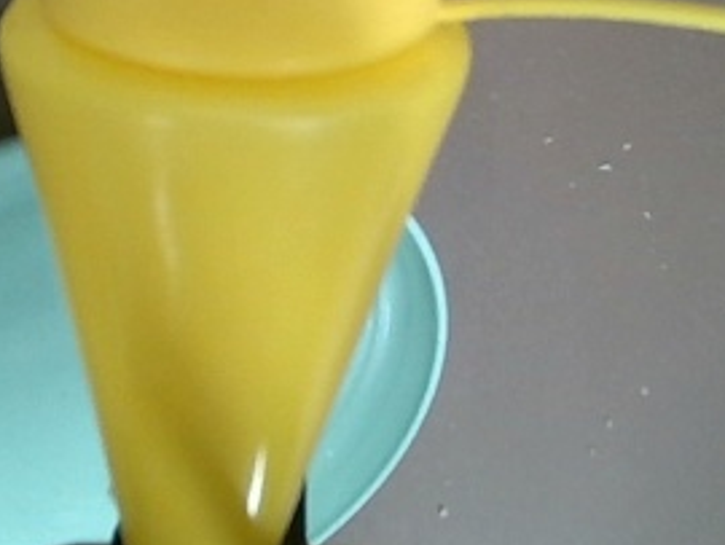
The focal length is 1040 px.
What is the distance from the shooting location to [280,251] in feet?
0.331

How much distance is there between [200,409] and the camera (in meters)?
0.104

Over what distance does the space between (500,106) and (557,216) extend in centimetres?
5.5

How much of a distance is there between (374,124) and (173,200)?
0.075 ft

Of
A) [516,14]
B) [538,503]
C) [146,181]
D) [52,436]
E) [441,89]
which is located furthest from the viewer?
[538,503]

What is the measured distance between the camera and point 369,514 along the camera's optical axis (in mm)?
413

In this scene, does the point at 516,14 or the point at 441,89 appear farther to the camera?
the point at 516,14

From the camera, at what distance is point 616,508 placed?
0.480 m

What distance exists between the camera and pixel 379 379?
345 mm

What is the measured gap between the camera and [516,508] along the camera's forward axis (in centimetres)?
45.0

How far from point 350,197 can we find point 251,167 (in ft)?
0.040

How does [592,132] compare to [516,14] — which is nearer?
[516,14]

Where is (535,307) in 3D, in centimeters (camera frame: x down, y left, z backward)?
(1.1, -6.1, -37.8)

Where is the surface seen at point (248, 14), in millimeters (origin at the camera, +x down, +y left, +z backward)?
(-24, 11, -95)

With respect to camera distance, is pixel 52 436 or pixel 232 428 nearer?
pixel 232 428

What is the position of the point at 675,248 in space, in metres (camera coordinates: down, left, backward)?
(-0.010, -0.114, -0.389)

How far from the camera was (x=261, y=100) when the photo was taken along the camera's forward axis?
0.096 m

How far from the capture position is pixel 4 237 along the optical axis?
0.864ft

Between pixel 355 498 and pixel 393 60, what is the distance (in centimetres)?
26.4

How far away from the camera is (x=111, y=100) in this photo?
0.305 ft

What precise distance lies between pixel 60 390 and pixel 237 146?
0.230 m

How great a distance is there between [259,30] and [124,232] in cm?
2.3

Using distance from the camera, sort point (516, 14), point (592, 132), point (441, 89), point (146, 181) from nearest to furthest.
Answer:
point (146, 181), point (441, 89), point (516, 14), point (592, 132)
